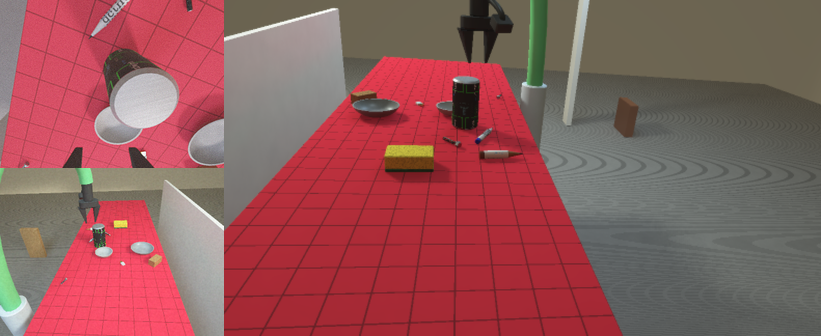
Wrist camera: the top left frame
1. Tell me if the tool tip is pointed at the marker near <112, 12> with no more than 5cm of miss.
no
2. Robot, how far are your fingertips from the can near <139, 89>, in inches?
2.3in
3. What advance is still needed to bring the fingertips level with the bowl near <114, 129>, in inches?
5.7in
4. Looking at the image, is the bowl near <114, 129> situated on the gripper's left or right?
right
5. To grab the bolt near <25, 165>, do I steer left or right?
left
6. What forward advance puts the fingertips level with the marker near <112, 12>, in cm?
14.6cm
